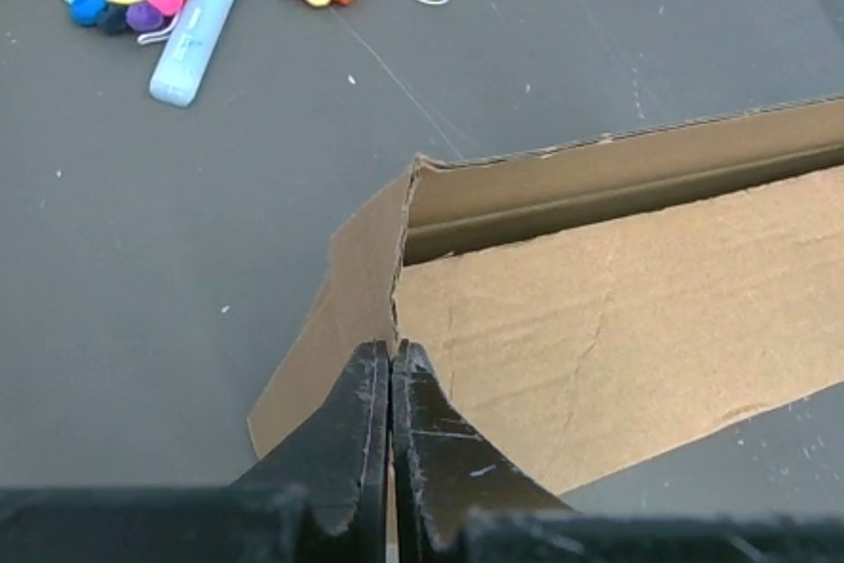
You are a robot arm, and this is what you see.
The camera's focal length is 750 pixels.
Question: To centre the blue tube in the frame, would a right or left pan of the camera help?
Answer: left

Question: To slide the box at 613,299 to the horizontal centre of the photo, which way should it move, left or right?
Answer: left

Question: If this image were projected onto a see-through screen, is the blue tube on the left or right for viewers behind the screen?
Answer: right

